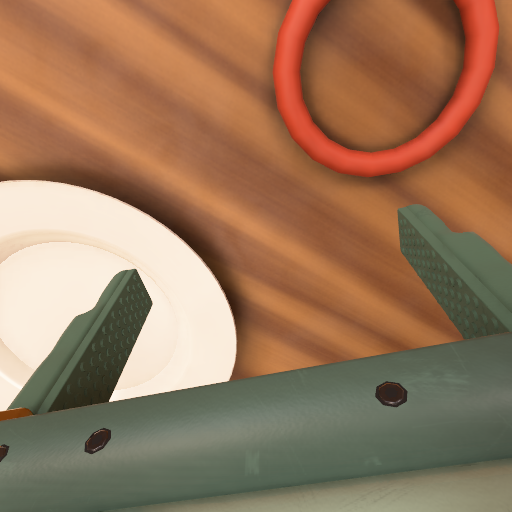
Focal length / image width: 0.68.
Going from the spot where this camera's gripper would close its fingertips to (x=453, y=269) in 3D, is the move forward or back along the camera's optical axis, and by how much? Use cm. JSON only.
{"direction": "back", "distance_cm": 5.4}

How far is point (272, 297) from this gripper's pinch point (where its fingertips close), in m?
0.14

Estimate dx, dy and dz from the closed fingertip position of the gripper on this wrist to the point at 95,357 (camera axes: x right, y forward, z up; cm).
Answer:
(-5.6, -3.8, -3.1)

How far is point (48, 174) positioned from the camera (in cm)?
24.6

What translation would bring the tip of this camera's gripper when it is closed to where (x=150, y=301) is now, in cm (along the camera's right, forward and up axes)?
(-5.2, 0.9, -1.9)

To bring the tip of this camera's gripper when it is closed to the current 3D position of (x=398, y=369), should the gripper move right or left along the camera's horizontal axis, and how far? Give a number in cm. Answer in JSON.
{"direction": "right", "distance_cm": 2.0}

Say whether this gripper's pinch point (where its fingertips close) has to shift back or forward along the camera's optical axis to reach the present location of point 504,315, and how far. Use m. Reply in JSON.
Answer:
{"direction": "back", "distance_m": 0.072}

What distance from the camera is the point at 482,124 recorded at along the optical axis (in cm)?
22.6

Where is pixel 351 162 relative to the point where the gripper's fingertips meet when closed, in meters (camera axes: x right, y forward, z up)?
(0.056, 0.071, 0.060)

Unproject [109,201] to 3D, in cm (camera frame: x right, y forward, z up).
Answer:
(-9.5, 23.2, 3.5)

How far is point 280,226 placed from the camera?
0.859 feet

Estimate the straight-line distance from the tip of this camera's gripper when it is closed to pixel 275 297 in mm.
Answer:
143

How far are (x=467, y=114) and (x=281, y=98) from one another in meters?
0.11

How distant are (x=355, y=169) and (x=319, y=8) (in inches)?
3.53

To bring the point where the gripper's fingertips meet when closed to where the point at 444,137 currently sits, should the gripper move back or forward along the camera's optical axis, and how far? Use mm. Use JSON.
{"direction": "forward", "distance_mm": 63}

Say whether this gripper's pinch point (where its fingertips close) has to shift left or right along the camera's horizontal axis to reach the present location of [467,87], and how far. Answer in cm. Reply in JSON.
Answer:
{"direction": "right", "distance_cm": 11.7}

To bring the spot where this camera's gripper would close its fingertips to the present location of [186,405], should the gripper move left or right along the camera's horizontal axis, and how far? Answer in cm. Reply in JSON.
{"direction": "left", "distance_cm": 1.7}

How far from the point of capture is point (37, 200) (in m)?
0.23

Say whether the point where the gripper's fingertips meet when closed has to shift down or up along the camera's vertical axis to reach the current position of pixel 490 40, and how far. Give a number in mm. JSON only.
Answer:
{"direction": "up", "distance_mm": 117}

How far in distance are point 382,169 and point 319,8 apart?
0.10 m
